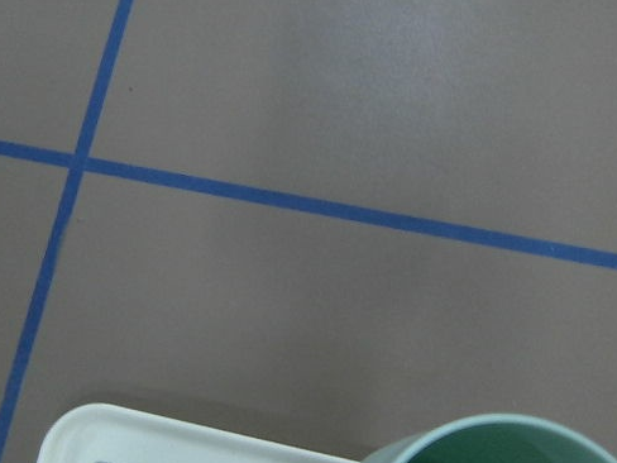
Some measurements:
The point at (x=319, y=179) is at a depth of 0.379 metres.
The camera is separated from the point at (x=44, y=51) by 0.399 metres.
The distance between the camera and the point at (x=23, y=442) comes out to 0.356 metres.
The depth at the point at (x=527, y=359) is 0.357 metres.
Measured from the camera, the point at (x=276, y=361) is 0.361 metres away.
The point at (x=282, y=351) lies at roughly 0.361 metres from the camera.
